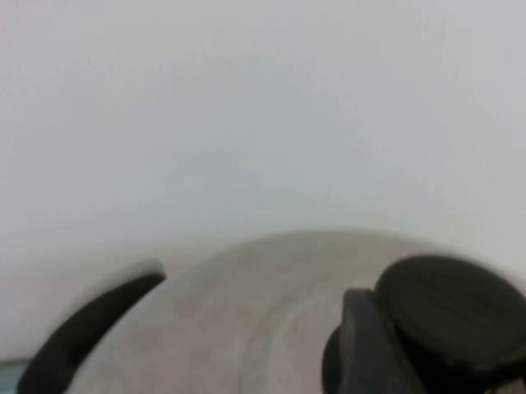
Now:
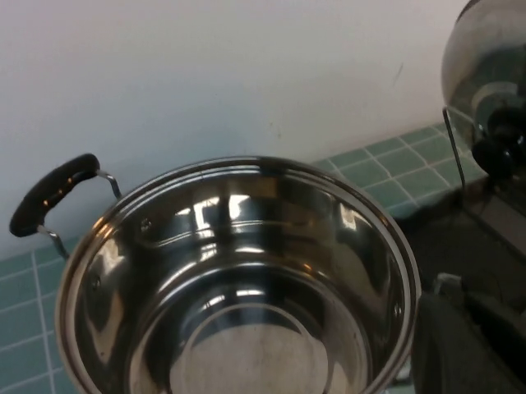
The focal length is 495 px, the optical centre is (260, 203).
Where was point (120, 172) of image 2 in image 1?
[169, 254]
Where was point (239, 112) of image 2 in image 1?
[334, 202]
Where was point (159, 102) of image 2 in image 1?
[239, 176]
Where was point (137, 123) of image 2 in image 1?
[205, 198]
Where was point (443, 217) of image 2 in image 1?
out of view
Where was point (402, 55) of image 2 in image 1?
out of view
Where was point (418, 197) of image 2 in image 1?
out of view
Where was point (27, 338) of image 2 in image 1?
out of view
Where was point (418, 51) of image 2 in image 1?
out of view
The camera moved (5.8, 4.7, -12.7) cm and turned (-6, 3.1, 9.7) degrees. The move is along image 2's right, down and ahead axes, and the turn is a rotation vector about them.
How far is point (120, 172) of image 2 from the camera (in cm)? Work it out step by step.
In image 1: (169, 254)
Lens distortion: small
With the camera's turn undone = (169, 254) rotated by (6, -3.1, -9.7) degrees = (147, 219)
Shift in y = 219 − 172 = 47 px
Pixels from centre = 219 − 203 = 16 px
Depth = (focal length × move down − pixels from centre × move ahead) ÷ shift = (495 × 4.7 − 16 × (-12.7)) ÷ 47 = (2326.5 − (-203.2)) ÷ 47 = 2529.7 ÷ 47 = 53.8 cm
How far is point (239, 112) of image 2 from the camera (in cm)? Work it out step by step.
In image 1: (334, 202)
Lens distortion: small
With the camera's turn undone = (334, 202) rotated by (6, -3.1, -9.7) degrees = (302, 140)
Shift in x = 302 − 239 = 63 px
Pixels from centre = 302 − 260 = 42 px
Depth = (focal length × move right − pixels from centre × move ahead) ÷ shift = (495 × 5.8 − 42 × (-12.7)) ÷ 63 = (2871 − (-533.4)) ÷ 63 = 3404.4 ÷ 63 = 54.0 cm
